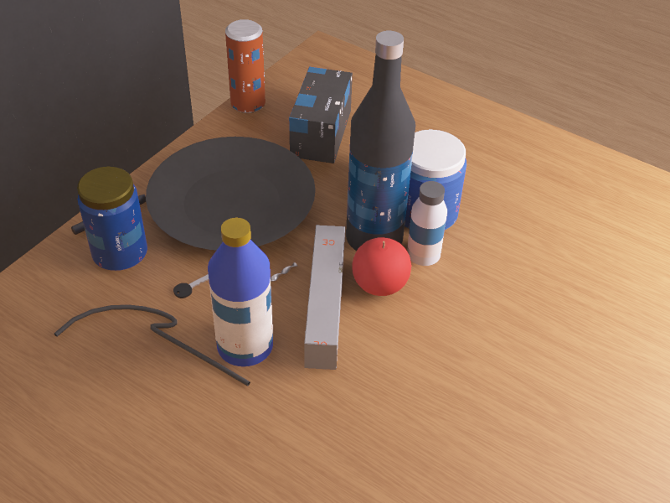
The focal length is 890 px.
Straight-line distance, the box at (321, 114) to the point at (385, 261): 11 inches.
Between the bottle at (240, 297) and the box at (321, 114), the object deeper in the scene is the box.
The distance from the camera to the point at (354, 326) is 42 inches.
As far as I can tell, the can at (245, 65) is 51 inches from the camera.
The distance from the point at (203, 285) to the can at (245, 65) is 14 inches.
In the depth comparison of the point at (203, 285) and the point at (233, 281), the closer one is the point at (233, 281).
The depth of the point at (385, 261) is 42 inches.
Out of the point at (668, 80) and the point at (359, 278), the one further from the camera is the point at (668, 80).
